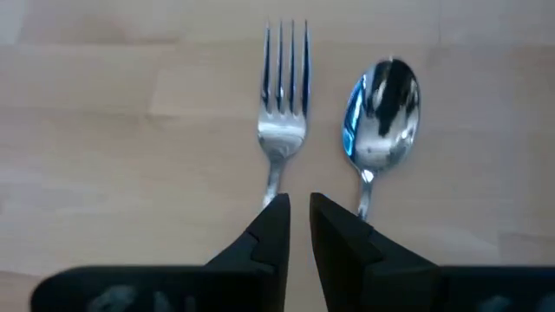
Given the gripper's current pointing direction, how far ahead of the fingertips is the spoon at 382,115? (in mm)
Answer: 38mm or so.
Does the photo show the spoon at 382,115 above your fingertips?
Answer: Yes.
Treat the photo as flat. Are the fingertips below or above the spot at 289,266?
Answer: The fingertips appear above the spot at 289,266 in the photo.
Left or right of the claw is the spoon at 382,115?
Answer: Right, that's it.
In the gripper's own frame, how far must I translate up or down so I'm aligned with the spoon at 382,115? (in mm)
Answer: Move 26mm up.
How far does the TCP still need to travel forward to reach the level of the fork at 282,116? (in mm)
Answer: 57mm ahead.
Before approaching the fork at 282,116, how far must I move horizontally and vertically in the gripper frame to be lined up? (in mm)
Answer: The gripper should go 7mm left and 21mm up.
